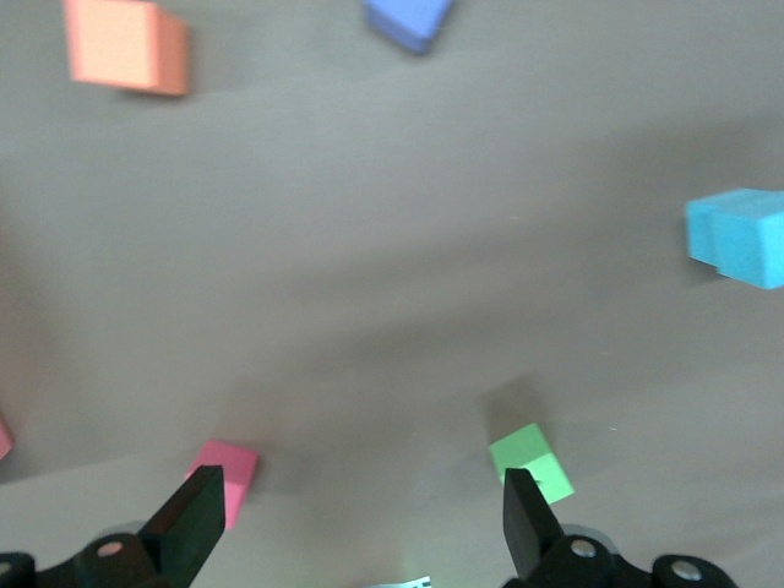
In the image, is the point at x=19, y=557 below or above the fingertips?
The point at x=19, y=557 appears below the fingertips in the image.

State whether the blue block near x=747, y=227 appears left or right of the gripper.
To line up with the blue block near x=747, y=227, the gripper must shift right.

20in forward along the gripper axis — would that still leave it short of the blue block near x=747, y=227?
No

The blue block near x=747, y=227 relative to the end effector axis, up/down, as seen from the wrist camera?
In the eye-in-hand camera, the up/down gap between the gripper's aim and the blue block near x=747, y=227 is 4.0in up.

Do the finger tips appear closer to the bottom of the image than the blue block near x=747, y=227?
Yes.

